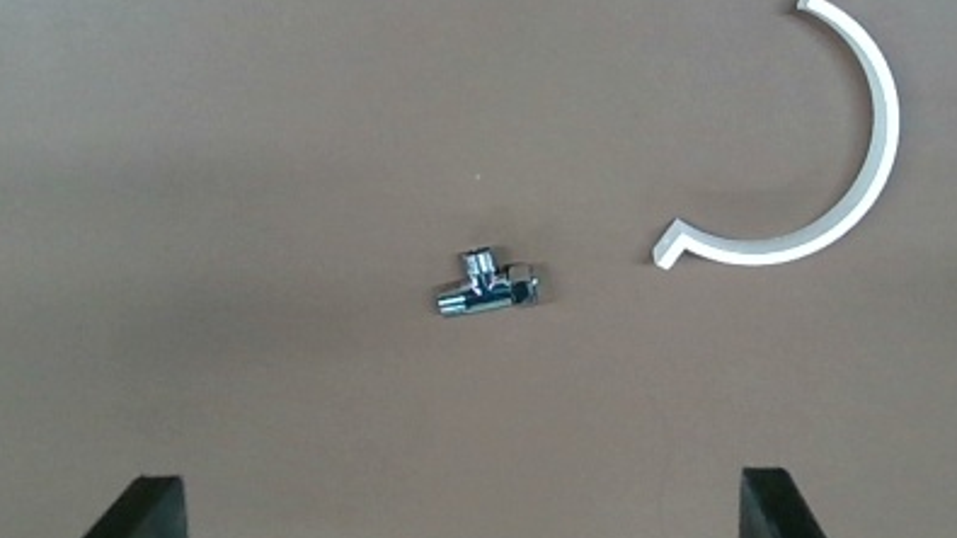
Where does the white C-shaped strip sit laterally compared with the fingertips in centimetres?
10.1 centimeters to the right

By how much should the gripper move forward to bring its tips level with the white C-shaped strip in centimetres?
38.3 centimeters

